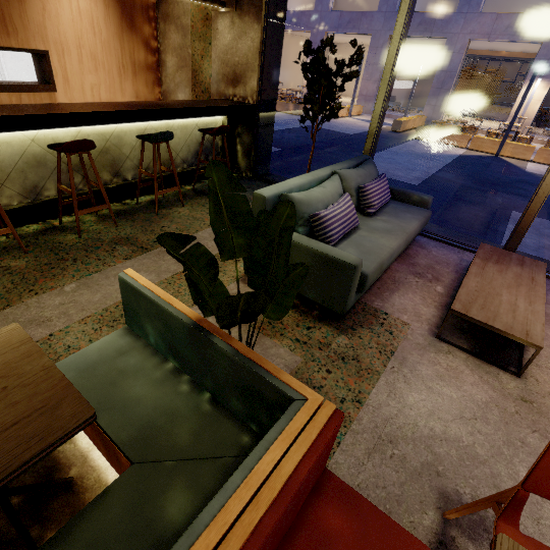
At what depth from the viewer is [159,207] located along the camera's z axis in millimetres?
4350

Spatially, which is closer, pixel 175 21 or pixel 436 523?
pixel 436 523

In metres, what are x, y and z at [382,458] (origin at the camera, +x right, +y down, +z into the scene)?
(0.59, 1.03, 1.88)

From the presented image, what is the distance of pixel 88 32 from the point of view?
490cm

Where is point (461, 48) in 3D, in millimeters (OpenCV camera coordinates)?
(9257, -11310, 16555)

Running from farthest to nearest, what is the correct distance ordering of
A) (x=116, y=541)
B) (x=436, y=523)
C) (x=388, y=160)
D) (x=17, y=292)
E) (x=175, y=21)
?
1. (x=388, y=160)
2. (x=175, y=21)
3. (x=17, y=292)
4. (x=436, y=523)
5. (x=116, y=541)

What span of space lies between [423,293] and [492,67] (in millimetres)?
26809

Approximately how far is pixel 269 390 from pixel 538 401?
2196mm

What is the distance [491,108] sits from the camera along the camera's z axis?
70.8 ft

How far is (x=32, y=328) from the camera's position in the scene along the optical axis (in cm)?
231

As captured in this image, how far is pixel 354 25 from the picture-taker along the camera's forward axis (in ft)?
61.5

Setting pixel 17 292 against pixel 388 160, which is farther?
pixel 388 160

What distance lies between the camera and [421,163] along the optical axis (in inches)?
399

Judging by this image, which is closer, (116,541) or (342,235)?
(116,541)

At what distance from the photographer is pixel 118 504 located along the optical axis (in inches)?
44.9

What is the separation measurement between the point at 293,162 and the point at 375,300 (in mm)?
6424

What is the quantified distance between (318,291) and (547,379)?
1.80m

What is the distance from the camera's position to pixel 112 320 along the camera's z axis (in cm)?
249

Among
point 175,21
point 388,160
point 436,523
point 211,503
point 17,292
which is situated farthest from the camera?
point 388,160

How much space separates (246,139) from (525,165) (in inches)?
428

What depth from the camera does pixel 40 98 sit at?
187 inches

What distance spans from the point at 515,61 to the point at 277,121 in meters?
16.8

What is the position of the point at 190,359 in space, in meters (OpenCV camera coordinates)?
(-0.40, 0.39, 1.53)
